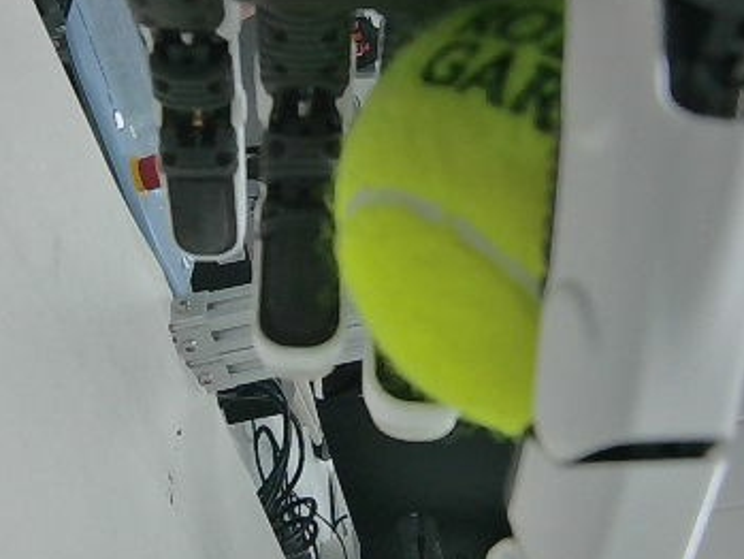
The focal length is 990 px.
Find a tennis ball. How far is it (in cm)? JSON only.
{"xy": [444, 186], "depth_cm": 9.6}
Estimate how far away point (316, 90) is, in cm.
17.9
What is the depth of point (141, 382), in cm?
56.4
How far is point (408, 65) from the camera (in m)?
0.098
